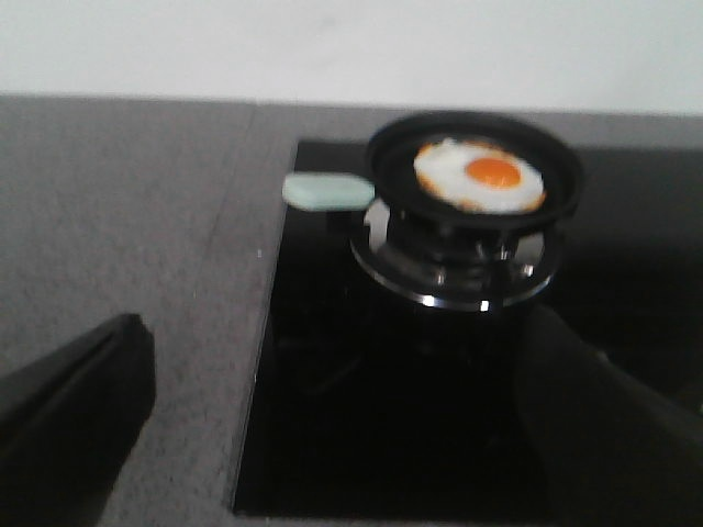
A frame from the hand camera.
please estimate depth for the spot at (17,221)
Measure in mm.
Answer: 479 mm
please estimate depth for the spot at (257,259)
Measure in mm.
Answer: 449 mm
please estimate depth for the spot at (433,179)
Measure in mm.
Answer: 408 mm
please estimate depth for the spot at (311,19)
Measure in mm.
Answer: 612 mm
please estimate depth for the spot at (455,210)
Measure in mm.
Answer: 380 mm
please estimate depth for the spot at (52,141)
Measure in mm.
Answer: 584 mm
